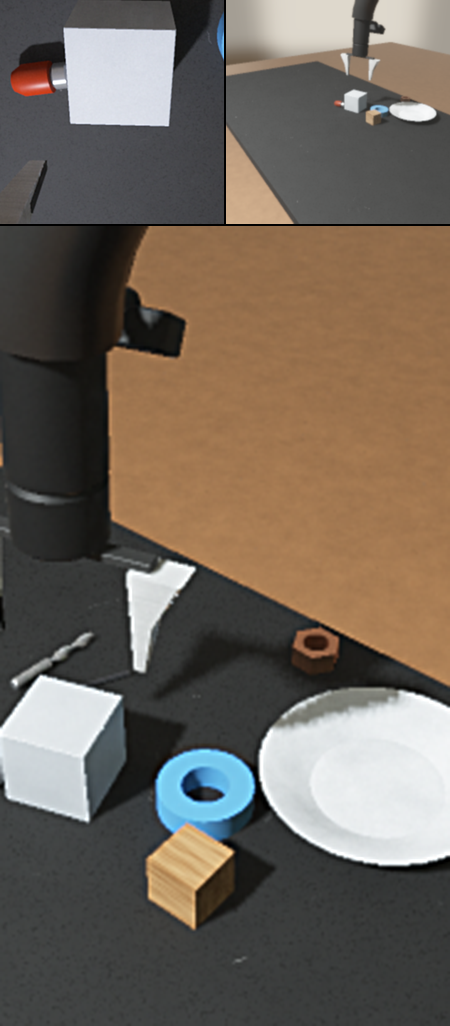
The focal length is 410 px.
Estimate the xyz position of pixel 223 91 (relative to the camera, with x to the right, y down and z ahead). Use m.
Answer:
(0.082, -0.015, 0.295)

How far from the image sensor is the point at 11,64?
29.5cm

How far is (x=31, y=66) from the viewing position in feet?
0.916

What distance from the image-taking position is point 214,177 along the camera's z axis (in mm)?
334

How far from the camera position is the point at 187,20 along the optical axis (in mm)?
271

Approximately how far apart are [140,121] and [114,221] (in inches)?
6.14

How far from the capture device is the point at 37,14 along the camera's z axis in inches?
10.88

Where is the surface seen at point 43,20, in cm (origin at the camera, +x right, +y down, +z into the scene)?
(-4.6, -6.2, 27.8)

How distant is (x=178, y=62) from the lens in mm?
286

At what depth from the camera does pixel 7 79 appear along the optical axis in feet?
0.990

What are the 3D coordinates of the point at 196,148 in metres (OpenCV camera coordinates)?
(0.067, 0.029, 0.321)

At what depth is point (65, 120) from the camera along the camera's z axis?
31.6cm

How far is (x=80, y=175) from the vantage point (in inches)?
13.46
